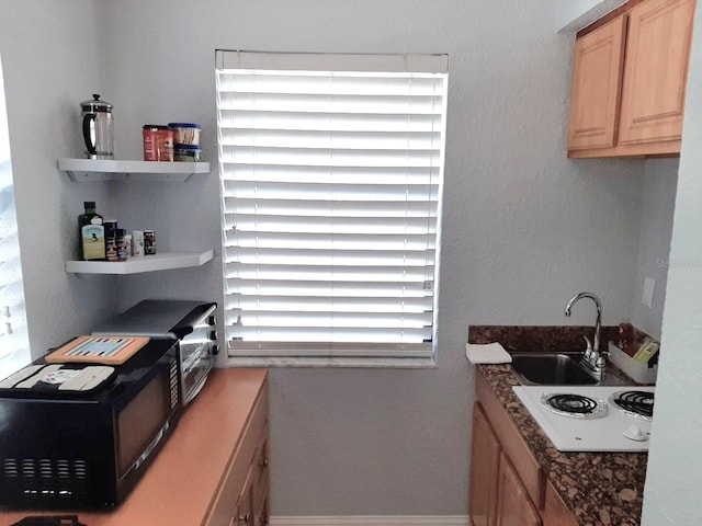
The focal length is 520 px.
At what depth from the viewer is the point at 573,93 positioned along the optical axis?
2.13 meters

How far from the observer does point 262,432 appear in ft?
7.35

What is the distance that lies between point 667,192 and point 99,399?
6.97 ft

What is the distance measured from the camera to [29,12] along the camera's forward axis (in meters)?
1.66

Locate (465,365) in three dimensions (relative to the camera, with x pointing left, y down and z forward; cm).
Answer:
(-52, 47, 237)

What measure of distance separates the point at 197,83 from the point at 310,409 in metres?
1.51

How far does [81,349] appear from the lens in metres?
1.59

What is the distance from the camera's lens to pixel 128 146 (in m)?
2.19

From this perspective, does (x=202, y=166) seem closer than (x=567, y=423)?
No

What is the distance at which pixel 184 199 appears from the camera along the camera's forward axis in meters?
2.26

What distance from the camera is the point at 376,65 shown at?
2139 millimetres

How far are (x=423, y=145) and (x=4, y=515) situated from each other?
1889mm

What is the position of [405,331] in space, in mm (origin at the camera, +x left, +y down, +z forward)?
(-250, 316, 2387)

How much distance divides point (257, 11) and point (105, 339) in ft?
4.60

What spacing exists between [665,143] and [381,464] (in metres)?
1.77

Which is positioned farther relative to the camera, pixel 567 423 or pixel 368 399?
pixel 368 399

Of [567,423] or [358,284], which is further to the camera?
[358,284]

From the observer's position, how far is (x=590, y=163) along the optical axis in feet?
7.26

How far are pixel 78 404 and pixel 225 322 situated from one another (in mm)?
1080

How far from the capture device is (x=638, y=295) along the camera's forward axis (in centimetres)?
226

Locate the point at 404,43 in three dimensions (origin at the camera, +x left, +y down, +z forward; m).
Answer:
(-0.22, -0.91, 2.13)
